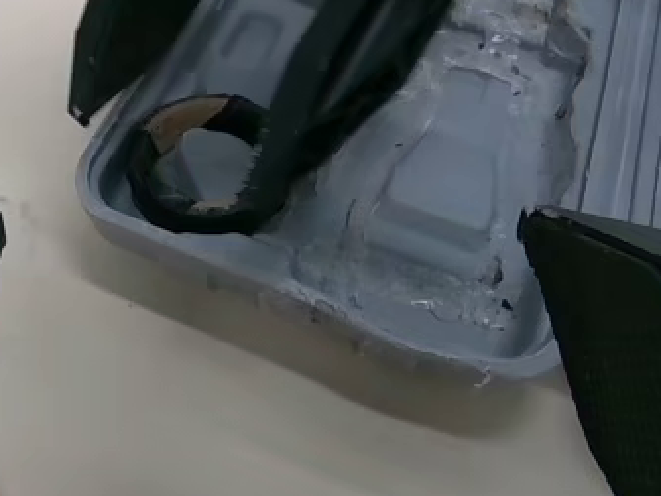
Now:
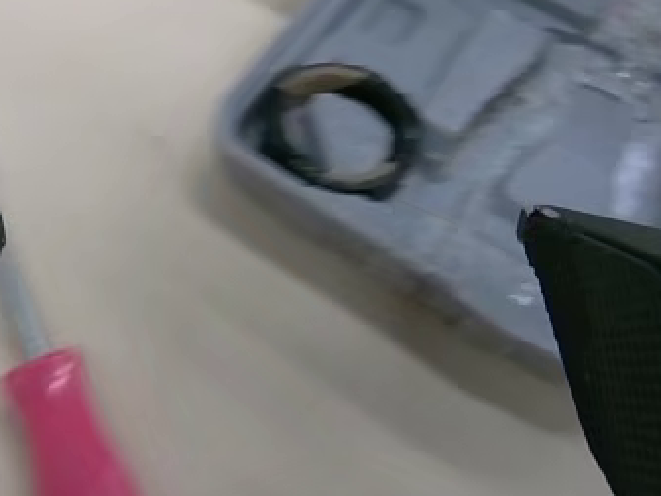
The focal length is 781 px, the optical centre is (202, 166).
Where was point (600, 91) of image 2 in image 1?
[471, 71]
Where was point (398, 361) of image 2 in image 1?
[308, 397]
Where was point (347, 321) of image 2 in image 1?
[249, 365]
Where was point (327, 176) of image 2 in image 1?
[201, 217]
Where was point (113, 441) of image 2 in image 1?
out of view
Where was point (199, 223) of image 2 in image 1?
[81, 290]
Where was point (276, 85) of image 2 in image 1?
[140, 130]
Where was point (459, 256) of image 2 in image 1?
[352, 274]
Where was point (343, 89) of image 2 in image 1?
[207, 122]
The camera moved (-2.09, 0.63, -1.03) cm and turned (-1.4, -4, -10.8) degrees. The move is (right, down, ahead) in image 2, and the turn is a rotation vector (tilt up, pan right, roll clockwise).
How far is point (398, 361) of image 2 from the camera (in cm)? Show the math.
Same point in image 1: (308, 397)
Lens distortion: small
Corrected for the turn = (308, 397) rotated by (1.4, 4, 10.8) degrees = (319, 400)
Shift in x = 319 - 398 = -79 px
Pixels from centre = 319 - 202 = 117 px
Depth = (focal length × move right - pixels from centre × move ahead) / shift = (781 × (-2.09) - 117 × (-1.03)) / (-79) = (-1632.29 - (-120.51)) / (-79) = -1511.78 / (-79) = 19.1 cm
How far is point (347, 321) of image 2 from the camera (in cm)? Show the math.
Same point in image 1: (249, 365)
Lens distortion: small
Corrected for the turn = (249, 365) rotated by (1.4, 4, 10.8) degrees = (267, 356)
Shift in x = 267 - 347 = -80 px
Pixels from centre = 267 - 202 = 65 px
Depth = (focal length × move right - pixels from centre × move ahead) / shift = (781 × (-2.09) - 65 × (-1.03)) / (-80) = (-1632.29 - (-66.95)) / (-80) = -1565.34 / (-80) = 19.6 cm
